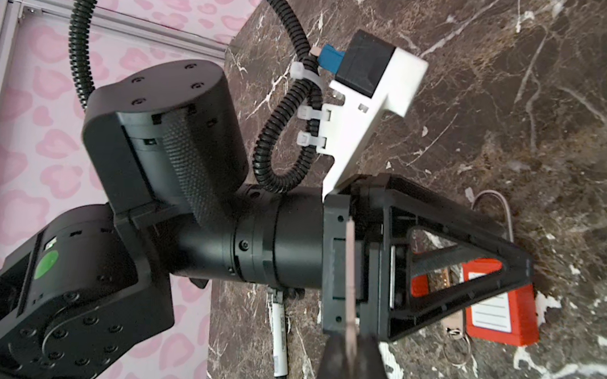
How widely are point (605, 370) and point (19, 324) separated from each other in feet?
0.951

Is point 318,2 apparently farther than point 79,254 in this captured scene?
Yes

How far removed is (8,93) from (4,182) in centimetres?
15.3

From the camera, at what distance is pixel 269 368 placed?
549 millimetres

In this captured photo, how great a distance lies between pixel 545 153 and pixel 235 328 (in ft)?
1.861

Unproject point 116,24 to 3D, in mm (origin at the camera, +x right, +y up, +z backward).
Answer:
(-386, 327, -818)

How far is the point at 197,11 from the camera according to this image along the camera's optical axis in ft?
2.630

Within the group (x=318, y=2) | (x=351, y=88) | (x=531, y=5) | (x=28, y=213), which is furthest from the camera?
(x=28, y=213)

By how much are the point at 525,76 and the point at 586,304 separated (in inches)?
5.25

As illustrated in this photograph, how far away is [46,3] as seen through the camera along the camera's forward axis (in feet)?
2.497

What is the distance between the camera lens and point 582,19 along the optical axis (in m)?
0.202

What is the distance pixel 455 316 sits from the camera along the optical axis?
27.7 cm

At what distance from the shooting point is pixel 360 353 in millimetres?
88

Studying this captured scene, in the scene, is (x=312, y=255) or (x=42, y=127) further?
(x=42, y=127)

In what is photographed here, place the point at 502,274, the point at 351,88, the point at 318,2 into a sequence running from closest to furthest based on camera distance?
the point at 502,274 < the point at 351,88 < the point at 318,2

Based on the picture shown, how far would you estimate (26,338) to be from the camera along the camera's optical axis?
20.7 centimetres

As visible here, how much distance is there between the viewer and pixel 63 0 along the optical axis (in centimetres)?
77.3

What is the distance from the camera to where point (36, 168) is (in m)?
0.763

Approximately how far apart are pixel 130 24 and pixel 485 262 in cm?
84.7

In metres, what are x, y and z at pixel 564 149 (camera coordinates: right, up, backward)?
(0.157, 0.022, -0.212)

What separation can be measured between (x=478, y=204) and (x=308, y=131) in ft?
0.446

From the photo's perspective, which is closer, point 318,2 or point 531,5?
point 531,5

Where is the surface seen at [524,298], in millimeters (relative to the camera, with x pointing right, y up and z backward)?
(132, -60, -222)
